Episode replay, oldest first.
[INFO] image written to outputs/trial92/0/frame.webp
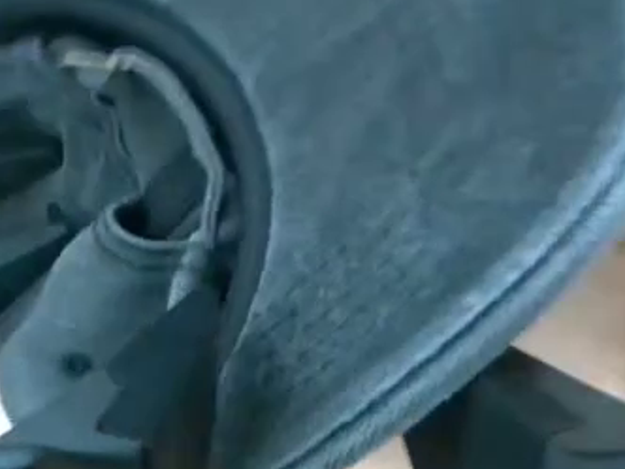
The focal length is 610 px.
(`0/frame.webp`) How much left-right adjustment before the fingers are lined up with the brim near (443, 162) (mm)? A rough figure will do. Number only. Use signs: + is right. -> 18
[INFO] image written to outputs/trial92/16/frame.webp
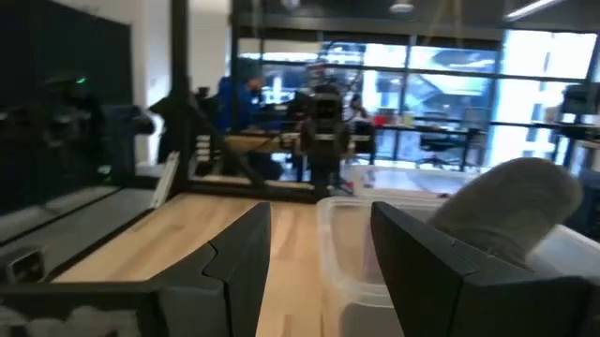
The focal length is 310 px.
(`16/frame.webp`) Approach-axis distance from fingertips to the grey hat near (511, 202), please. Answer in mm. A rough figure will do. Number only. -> 129
